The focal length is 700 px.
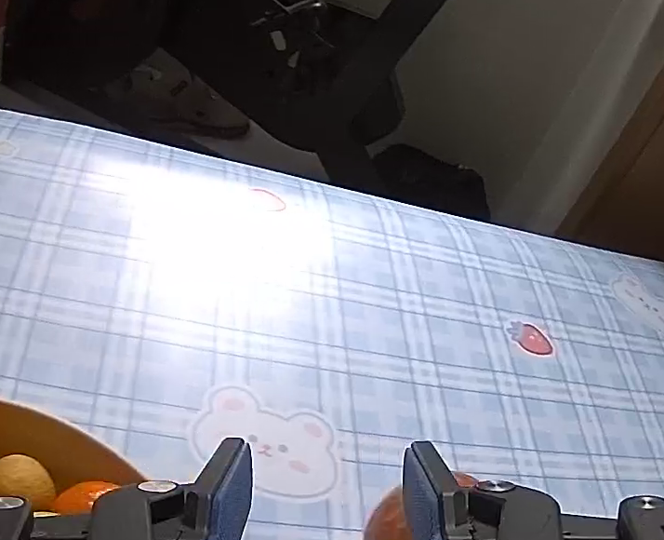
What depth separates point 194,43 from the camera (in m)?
1.069

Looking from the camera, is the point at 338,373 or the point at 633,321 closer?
the point at 338,373

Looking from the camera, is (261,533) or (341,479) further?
(341,479)

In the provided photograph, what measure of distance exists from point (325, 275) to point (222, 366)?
0.092 meters

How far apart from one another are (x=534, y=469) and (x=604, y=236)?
374 mm

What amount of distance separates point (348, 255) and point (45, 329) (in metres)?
0.178

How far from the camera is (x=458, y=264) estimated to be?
1.417ft

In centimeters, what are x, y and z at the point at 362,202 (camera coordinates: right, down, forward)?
(2.0, -4.4, 45.2)

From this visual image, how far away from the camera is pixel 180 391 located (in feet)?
0.977

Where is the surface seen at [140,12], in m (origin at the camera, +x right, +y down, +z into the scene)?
(-0.300, -0.408, 1.020)

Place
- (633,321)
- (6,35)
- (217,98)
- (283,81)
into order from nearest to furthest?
(633,321), (283,81), (6,35), (217,98)

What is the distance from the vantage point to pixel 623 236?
2.076ft

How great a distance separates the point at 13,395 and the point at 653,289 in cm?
44.7

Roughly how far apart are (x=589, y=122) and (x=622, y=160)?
0.276 meters

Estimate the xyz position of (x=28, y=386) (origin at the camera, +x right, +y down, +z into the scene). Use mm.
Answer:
(-128, 49, 272)

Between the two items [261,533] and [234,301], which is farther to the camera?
[234,301]

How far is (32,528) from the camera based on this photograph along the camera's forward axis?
0.086 meters

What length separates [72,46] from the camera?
1.070 metres

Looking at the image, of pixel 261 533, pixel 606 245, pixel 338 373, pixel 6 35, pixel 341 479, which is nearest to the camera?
pixel 261 533

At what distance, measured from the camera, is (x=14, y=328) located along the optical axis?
28.9 cm

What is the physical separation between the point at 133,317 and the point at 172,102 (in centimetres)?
98.2

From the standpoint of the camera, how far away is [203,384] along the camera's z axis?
30.4cm

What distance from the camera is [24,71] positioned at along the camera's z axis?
109.6cm
